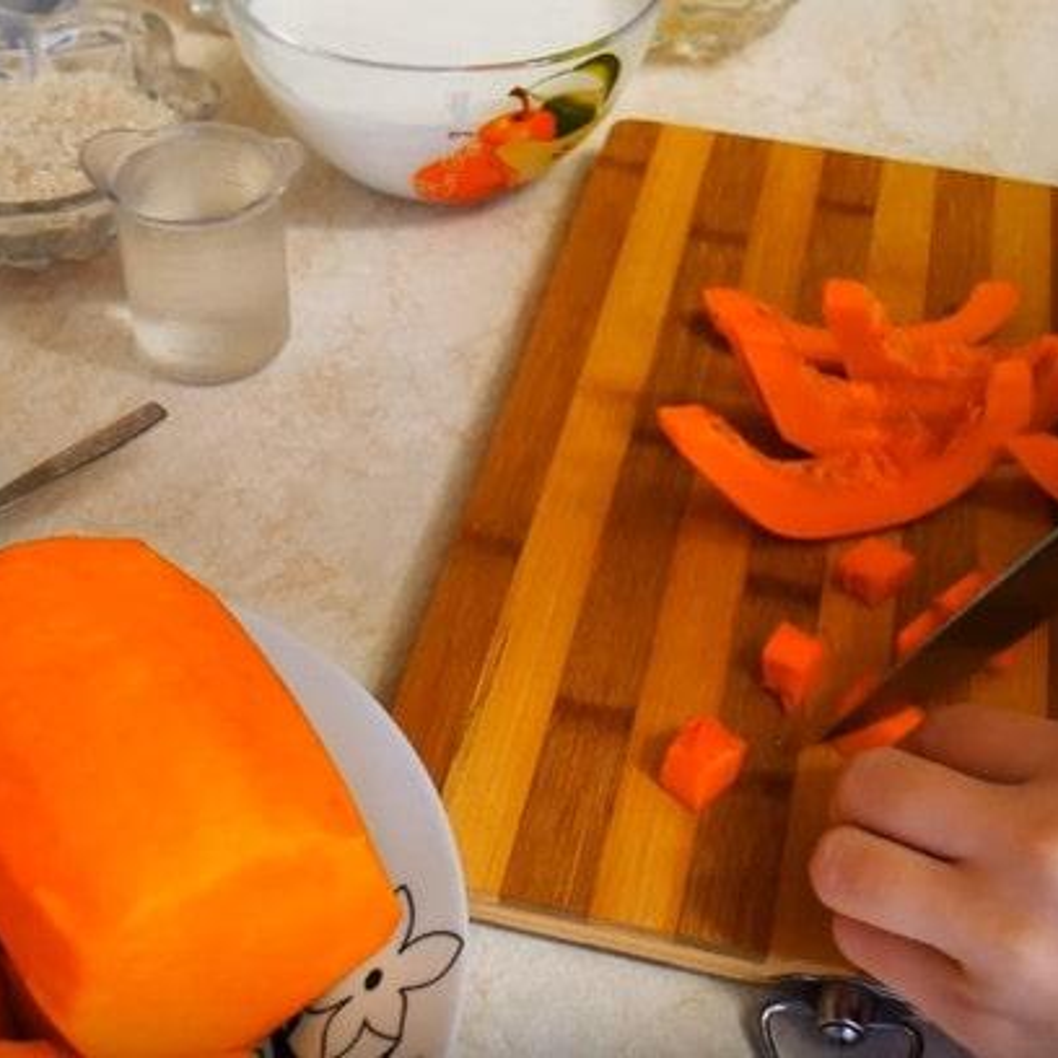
The physical width of the glass measuring cup comes out to 0.05 meters.
Taking its longest dimension, the glass measuring cup measures about 0.08 meters.
